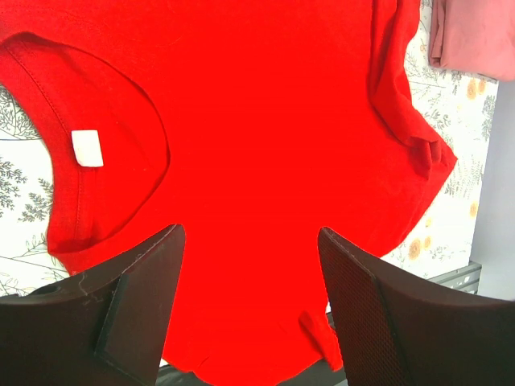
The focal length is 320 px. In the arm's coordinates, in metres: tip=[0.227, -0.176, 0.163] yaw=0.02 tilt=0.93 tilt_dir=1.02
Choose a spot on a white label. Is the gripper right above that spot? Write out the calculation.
White label: pixel (86, 142)
Going straight down, the gripper lands at: (151, 198)
Error right in the image ≈ -0.047 m
Error up in the image ≈ 0.045 m
Image right, in the arm's axes = (cos(yaw), sin(yaw)) = (cos(0.02), sin(0.02)) = (1.000, 0.020)
Image up, in the arm's axes = (-sin(yaw), cos(yaw)) = (-0.020, 1.000)
Move = error right × image right + error up × image up = -0.047 × (1.000, 0.020) + 0.045 × (-0.020, 1.000) = (-0.048, 0.044) m
New position = tip + move = (0.227, -0.176) + (-0.048, 0.044) = (0.179, -0.132) m
Distance to move = √((-0.048)² + 0.044²) = 0.065 m
Lined up (within 0.02 m)? 0.065 ≥ 0.02, so no
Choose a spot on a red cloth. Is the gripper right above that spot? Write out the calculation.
Red cloth: pixel (244, 134)
Going straight down, the gripper lands at: (151, 198)
Error right in the image ≈ 0.090 m
Error up in the image ≈ 0.055 m
Image right, in the arm's axes = (cos(yaw), sin(yaw)) = (cos(0.02), sin(0.02)) = (1.000, 0.020)
Image up, in the arm's axes = (-sin(yaw), cos(yaw)) = (-0.020, 1.000)
Move = error right × image right + error up × image up = 0.090 × (1.000, 0.020) + 0.055 × (-0.020, 1.000) = (0.089, 0.057) m
New position = tip + move = (0.227, -0.176) + (0.089, 0.057) = (0.316, -0.119) m
Distance to move = √(0.089² + 0.057²) = 0.106 m
Lined up (within 0.02 m)? 0.106 ≥ 0.02, so no
